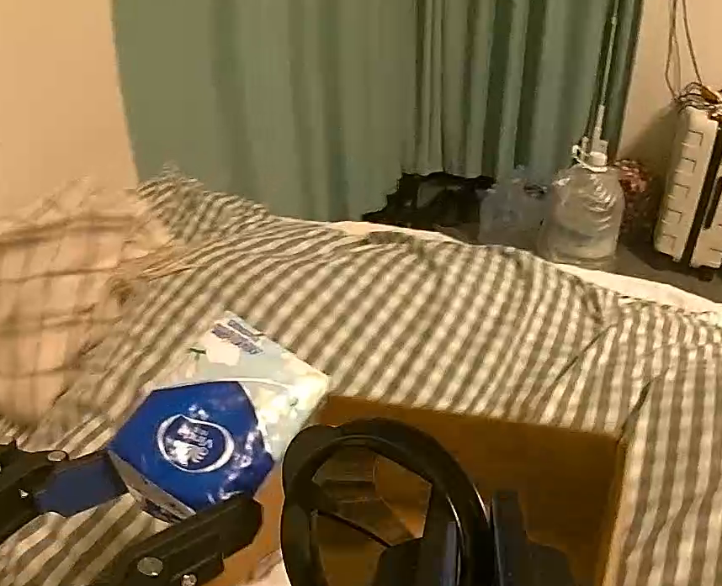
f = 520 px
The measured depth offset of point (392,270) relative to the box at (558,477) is 0.23 m.
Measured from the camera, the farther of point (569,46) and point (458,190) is point (458,190).
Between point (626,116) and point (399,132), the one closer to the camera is point (626,116).
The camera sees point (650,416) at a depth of 0.36 m.
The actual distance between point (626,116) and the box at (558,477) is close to 2.04 m.
